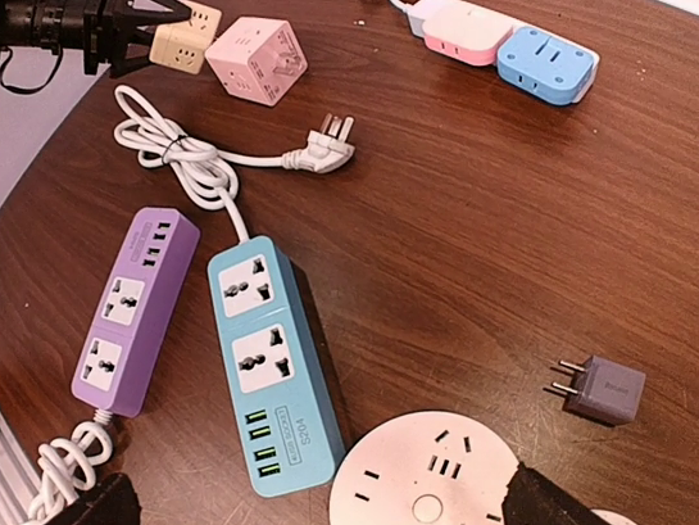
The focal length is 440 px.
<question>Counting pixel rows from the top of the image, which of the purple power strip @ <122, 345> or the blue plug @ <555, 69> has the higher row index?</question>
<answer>the purple power strip</answer>
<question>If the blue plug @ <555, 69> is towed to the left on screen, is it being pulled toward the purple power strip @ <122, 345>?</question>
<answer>yes</answer>
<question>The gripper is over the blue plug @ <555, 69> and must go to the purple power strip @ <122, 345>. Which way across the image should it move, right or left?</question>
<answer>left</answer>
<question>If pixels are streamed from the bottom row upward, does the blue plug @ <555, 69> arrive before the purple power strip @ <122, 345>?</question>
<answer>no</answer>
